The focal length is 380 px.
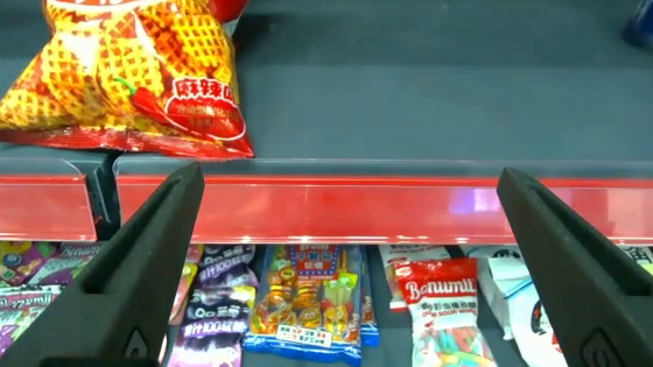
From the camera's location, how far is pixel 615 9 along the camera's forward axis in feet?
1.28

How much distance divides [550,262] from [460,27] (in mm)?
314

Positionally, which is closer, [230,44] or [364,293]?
[230,44]

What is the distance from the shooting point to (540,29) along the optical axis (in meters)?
0.35

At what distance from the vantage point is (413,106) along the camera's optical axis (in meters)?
0.26

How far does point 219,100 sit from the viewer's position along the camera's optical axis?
203 mm

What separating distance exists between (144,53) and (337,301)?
424 mm

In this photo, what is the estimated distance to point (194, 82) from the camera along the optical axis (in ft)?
0.65

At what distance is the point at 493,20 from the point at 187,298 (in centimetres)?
53.8

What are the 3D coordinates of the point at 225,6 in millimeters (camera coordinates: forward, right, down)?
(240, -62, -110)

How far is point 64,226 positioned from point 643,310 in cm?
25.6

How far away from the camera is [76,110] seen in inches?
7.92

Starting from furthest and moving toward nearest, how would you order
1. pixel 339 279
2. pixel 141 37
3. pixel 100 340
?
pixel 339 279, pixel 141 37, pixel 100 340

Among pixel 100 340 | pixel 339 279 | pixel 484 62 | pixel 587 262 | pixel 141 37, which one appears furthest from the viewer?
pixel 339 279

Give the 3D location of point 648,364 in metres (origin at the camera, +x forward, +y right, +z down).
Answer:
(0.065, 0.056, 0.031)

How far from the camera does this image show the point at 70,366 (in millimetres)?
59

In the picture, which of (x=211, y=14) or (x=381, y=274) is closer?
(x=211, y=14)

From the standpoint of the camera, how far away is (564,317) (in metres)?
0.09

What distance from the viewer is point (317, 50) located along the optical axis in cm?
31.7

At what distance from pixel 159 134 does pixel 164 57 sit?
1.62 inches

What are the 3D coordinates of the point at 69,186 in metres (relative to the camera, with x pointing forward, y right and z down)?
(0.210, -0.142, 0.002)

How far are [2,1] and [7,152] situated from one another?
280 mm
